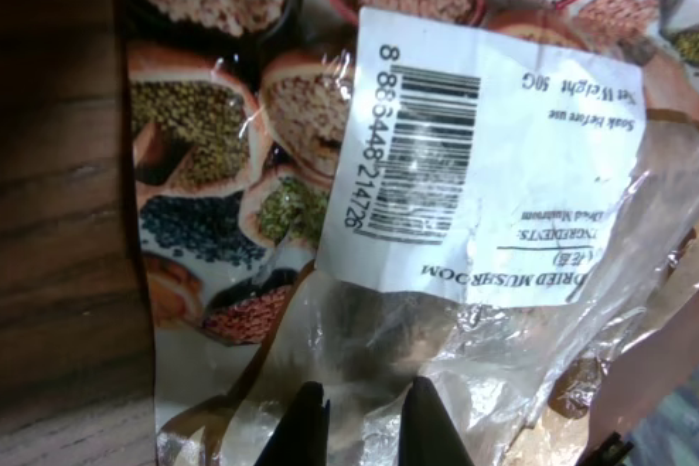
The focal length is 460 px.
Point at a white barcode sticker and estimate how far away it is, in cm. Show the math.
Location: (494, 129)
Edges: (458, 300), (508, 37)
Size in the image = √((508 − 458)² + (300 − 37)²) = 268 px
Actual size ≈ 3.7 cm
Depth = focal length × actual size / size in the image = 460 × 3.7 / 268 = 6.4 cm
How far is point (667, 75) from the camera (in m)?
0.070
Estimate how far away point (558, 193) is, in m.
0.065
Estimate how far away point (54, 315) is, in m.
0.064
